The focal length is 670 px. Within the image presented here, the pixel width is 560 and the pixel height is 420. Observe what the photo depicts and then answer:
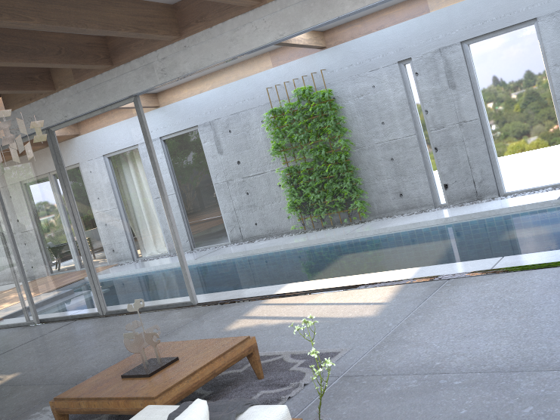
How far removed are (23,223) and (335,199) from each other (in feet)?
16.5

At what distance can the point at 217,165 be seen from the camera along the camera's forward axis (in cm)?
1337

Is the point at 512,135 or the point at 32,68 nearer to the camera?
the point at 32,68

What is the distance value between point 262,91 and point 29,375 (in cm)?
675

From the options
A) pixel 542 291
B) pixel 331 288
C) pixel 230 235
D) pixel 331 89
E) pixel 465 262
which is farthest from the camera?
pixel 230 235

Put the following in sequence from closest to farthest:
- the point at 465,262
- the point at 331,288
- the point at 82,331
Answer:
the point at 465,262
the point at 331,288
the point at 82,331

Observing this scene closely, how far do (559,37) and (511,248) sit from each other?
3.81 metres

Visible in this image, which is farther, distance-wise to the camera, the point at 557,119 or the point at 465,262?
the point at 557,119

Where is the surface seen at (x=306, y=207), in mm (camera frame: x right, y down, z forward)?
(483, -50, 12170)

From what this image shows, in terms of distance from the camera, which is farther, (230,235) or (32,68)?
(230,235)

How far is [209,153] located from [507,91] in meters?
6.02

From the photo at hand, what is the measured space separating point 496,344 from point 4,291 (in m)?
8.63

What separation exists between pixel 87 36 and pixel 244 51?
83.7 inches

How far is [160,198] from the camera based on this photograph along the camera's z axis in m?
8.56

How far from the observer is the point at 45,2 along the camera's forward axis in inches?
244

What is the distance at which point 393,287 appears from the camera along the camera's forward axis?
6730 millimetres

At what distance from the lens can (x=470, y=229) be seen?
29.0 ft

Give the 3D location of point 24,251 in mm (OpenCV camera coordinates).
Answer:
(-3867, 618, 10472)

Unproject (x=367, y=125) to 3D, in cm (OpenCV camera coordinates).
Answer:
(149, -144, 1127)

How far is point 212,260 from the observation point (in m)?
12.7

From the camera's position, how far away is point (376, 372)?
4.61m

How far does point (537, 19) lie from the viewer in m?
9.32

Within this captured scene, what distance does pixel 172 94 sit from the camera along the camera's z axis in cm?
1374
